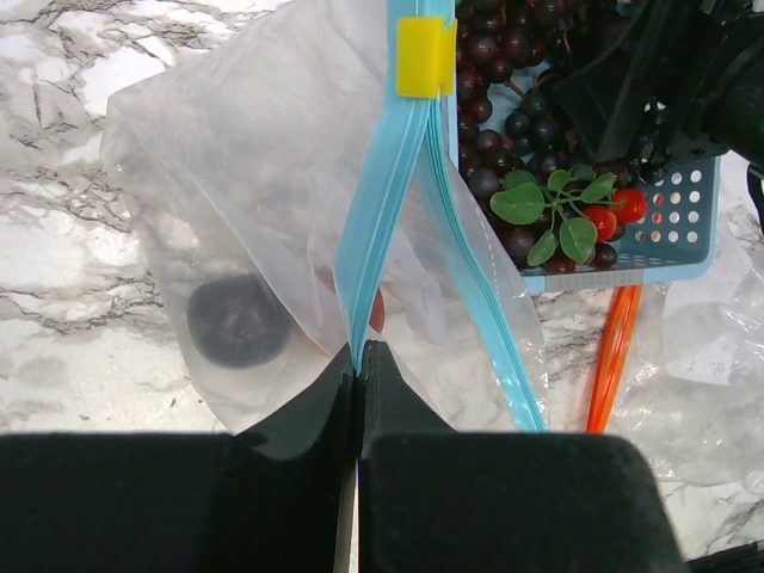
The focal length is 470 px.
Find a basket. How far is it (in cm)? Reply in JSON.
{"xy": [664, 247], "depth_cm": 36.2}
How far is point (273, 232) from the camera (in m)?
0.312
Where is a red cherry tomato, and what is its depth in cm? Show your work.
Location: (633, 208)
Opposite edges: (630, 188), (630, 222)
Span in pixels = 222 - 188 = 34 px
Real span ~ 2.4 cm
Distance = focal length * real span / span in pixels = 470 * 2.4 / 34 = 33.2 cm
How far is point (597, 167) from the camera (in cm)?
31.6
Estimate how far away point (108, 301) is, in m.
0.304
